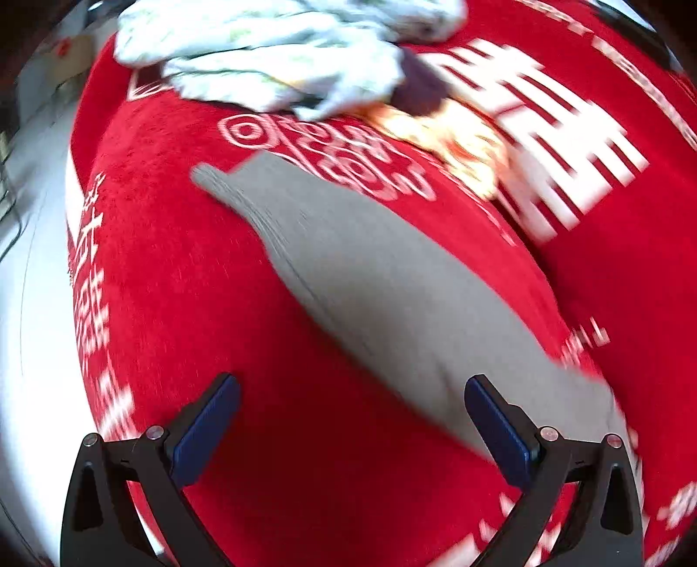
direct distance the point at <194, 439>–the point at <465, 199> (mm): 347
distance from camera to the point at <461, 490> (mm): 113
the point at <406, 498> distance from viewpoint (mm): 105
